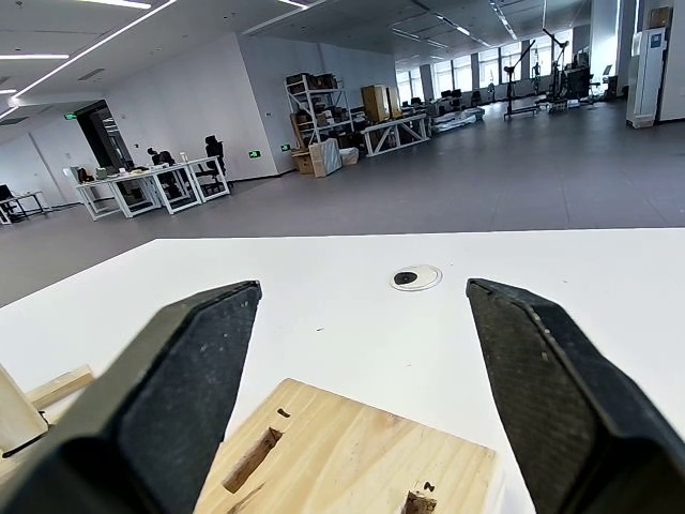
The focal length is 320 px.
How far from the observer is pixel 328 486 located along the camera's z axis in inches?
5.98

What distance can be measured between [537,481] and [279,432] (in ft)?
0.50

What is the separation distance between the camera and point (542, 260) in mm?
346

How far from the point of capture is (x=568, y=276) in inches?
12.21

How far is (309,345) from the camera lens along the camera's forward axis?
300 millimetres

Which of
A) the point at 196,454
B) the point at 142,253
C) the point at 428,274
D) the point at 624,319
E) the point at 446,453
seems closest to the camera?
the point at 196,454

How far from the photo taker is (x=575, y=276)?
0.31 metres

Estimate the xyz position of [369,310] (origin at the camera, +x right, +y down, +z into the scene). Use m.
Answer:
(0.014, 0.038, 0.330)

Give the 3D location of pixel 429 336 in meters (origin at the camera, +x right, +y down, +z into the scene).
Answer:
(0.063, 0.054, 0.275)

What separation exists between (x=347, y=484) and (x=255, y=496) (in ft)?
0.14

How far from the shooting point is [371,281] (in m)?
0.39

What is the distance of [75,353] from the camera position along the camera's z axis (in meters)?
0.38

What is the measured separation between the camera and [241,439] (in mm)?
186

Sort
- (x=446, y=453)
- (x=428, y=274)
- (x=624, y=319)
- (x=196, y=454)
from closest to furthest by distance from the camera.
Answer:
(x=196, y=454), (x=446, y=453), (x=624, y=319), (x=428, y=274)

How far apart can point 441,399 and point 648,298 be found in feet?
0.64

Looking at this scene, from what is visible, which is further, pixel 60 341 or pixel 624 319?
pixel 60 341

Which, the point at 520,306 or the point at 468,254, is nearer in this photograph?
the point at 520,306

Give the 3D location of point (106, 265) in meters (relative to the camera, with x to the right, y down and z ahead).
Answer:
(-0.532, -0.016, 0.695)

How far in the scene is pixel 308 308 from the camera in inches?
14.08

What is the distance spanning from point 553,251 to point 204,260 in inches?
21.20

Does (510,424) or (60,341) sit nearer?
(510,424)

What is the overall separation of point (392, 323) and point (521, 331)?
0.772 feet

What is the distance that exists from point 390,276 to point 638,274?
9.11 inches
